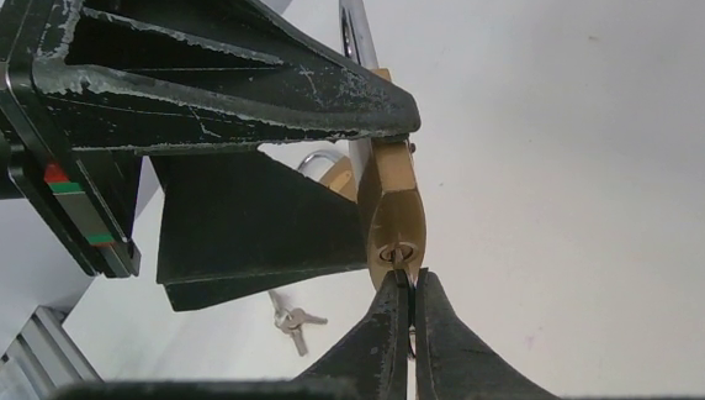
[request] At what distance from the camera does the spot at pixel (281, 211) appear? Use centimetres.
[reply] 18.8 centimetres, roughly.
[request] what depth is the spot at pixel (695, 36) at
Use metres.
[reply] Depth: 0.406 metres.
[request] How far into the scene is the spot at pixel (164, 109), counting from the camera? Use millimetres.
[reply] Estimated at 121 millimetres.
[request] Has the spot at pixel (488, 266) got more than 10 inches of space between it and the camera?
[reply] yes
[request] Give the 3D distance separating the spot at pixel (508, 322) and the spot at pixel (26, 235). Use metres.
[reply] ~0.617 metres
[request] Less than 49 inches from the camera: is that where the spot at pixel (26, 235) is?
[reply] yes
